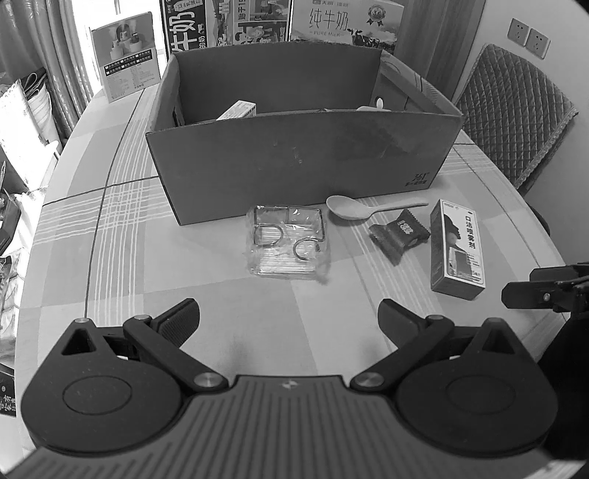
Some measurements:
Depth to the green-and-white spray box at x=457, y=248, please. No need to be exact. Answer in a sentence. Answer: The camera depth at the green-and-white spray box at x=457, y=248 is 25 cm.
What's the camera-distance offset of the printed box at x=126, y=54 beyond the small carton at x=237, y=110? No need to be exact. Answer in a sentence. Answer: Compared with the small carton at x=237, y=110, the printed box at x=126, y=54 is farther from the lens by 8 cm.
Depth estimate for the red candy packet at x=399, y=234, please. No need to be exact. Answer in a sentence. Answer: The z-distance from the camera to the red candy packet at x=399, y=234 is 27 cm.
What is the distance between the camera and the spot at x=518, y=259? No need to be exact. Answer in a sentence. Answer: In this image, the depth of the spot at x=518, y=259 is roughly 29 cm.
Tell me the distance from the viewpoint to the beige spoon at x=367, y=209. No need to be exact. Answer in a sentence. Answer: The camera is separated from the beige spoon at x=367, y=209 by 31 cm.
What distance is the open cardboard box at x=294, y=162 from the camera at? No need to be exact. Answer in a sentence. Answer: Along the camera's viewing axis, the open cardboard box at x=294, y=162 is 25 cm out.
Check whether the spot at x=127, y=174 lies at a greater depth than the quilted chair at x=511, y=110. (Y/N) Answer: N
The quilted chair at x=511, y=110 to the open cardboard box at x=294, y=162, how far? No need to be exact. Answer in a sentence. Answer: The quilted chair at x=511, y=110 and the open cardboard box at x=294, y=162 sit about 86 cm from each other.
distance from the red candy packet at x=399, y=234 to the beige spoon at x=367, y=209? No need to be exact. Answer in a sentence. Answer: The direct distance between the red candy packet at x=399, y=234 and the beige spoon at x=367, y=209 works out to 6 cm.
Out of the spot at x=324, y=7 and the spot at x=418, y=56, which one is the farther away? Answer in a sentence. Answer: Between the spot at x=324, y=7 and the spot at x=418, y=56, the greater distance from the camera belongs to the spot at x=418, y=56.
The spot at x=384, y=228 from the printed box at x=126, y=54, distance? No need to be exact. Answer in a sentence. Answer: The estimated distance from the printed box at x=126, y=54 to the spot at x=384, y=228 is 57 cm.
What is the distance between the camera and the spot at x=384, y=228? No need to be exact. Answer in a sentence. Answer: From the lens, the spot at x=384, y=228 is about 28 cm away.
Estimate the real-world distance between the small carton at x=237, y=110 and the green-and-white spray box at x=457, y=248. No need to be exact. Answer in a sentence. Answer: The Euclidean distance from the small carton at x=237, y=110 to the green-and-white spray box at x=457, y=248 measures 30 cm.
